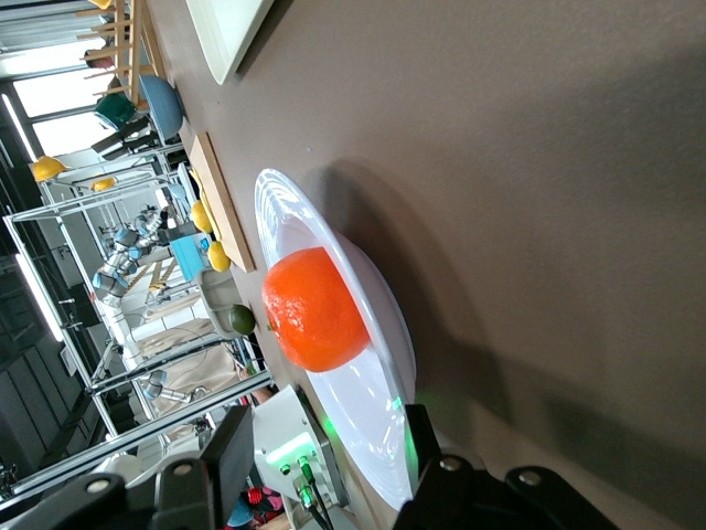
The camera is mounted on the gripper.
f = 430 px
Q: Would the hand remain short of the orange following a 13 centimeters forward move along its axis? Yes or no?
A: No
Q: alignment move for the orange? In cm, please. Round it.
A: Left 1 centimeter, up 2 centimeters
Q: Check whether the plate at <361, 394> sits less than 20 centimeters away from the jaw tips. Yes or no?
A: Yes
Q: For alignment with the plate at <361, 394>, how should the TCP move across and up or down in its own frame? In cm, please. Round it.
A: Right 2 centimeters, down 5 centimeters
